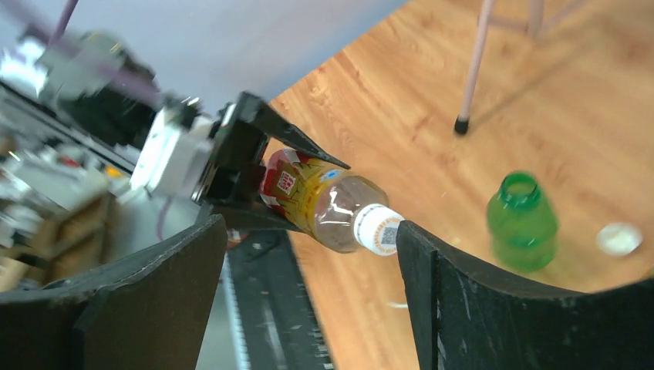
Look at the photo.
In this image, the depth of the loose white cap is roughly 34 cm.
I need to move sideways to line up with the loose white cap, and the move is 31 cm right.
Right now, the green bottle is 22 cm from the gripper tips.
